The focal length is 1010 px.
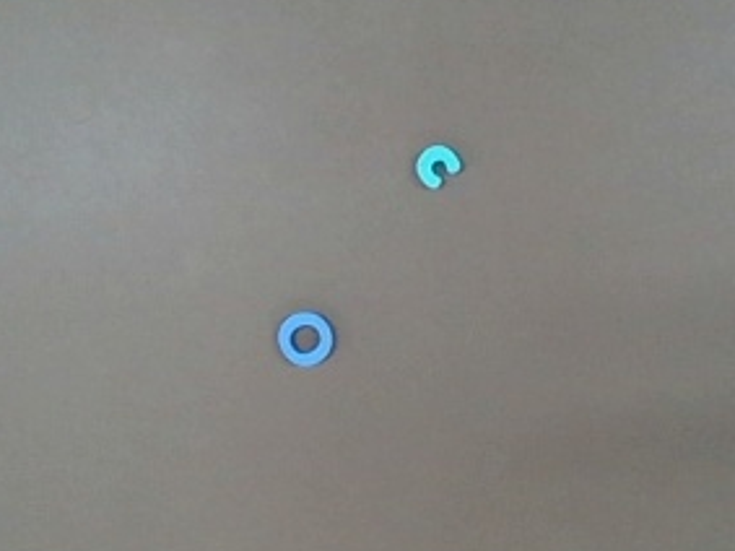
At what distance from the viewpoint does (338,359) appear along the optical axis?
61.8 centimetres

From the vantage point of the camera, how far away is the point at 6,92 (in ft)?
2.019

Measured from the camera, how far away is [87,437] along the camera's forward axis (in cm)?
62.9

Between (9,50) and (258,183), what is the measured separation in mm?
170

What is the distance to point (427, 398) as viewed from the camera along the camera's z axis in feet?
2.025

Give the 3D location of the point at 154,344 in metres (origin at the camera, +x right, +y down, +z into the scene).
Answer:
(-0.131, 0.043, 0.623)

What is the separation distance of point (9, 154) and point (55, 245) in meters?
0.062

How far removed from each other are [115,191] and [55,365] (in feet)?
0.376

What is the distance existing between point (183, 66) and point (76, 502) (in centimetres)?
27.9

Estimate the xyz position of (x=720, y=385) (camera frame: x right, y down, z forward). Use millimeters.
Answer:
(216, 68, 608)

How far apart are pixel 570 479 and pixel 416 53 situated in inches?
10.84

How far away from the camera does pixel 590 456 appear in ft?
2.018

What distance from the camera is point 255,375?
2.038 ft

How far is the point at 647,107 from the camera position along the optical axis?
1.961 ft

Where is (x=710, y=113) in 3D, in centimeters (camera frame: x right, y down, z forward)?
(20.4, -9.6, 59.6)

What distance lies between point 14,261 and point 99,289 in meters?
0.056

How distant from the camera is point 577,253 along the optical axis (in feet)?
1.987

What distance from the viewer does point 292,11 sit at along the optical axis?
60.3 centimetres
